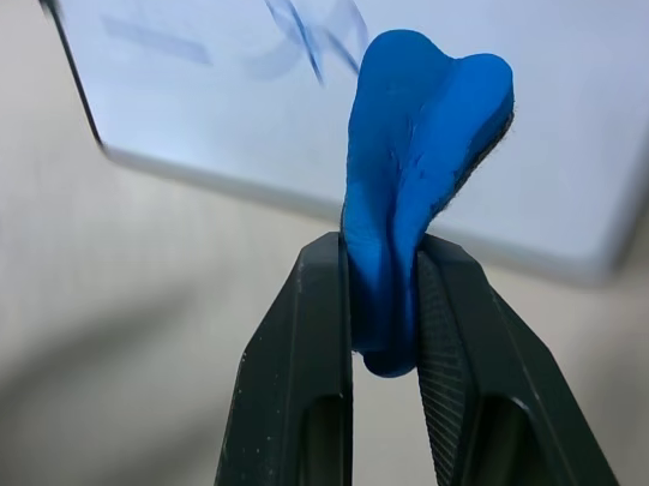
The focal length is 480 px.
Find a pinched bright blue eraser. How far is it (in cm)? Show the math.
Position in the image: (418, 173)
Opposite edges: (358, 351), (447, 55)
Size in pixels = √((447 − 358)² + (351 − 55)²) = 309 px
Physical size ≈ 6.4 cm
Depth = focal length × physical size ÷ size in pixels = 480 × 6.4 ÷ 309 = 9.9 cm
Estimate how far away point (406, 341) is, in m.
0.085
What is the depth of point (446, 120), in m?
0.097
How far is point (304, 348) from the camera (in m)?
0.064
